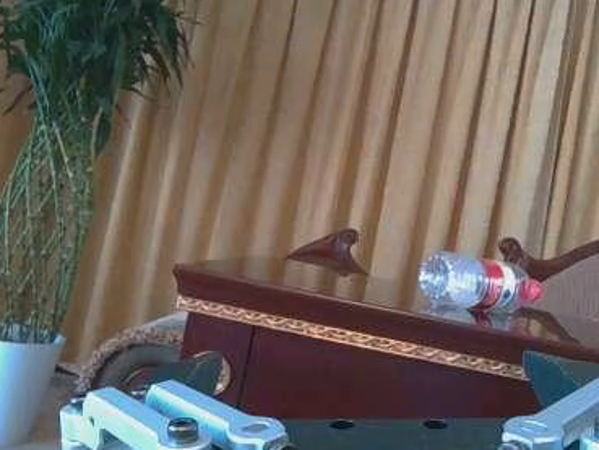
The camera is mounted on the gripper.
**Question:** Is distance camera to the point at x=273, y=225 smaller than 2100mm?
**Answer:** No.

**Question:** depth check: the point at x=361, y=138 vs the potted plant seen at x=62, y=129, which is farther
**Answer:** The point at x=361, y=138.

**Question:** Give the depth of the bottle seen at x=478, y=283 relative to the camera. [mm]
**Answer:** 734mm.

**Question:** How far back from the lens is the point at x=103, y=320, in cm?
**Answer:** 277.2cm.

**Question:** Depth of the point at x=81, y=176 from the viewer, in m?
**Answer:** 2.200m.

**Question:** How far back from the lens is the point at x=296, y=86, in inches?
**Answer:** 109.2in.

